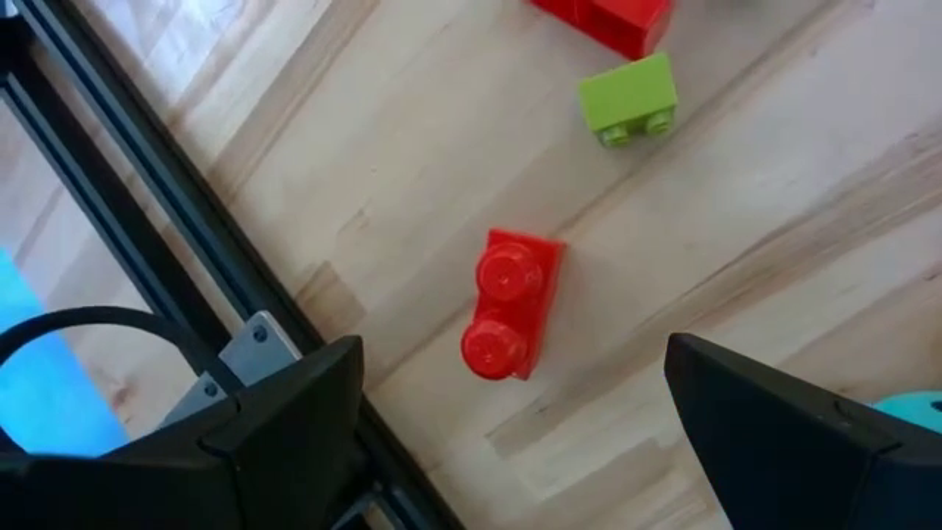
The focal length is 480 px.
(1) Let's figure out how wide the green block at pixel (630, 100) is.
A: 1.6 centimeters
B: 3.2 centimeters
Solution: B
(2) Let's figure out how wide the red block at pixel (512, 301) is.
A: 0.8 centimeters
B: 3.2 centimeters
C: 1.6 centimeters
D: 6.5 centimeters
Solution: B
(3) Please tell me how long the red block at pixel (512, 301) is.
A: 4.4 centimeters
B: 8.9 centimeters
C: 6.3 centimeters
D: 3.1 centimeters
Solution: C
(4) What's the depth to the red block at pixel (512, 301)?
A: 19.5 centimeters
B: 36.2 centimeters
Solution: A
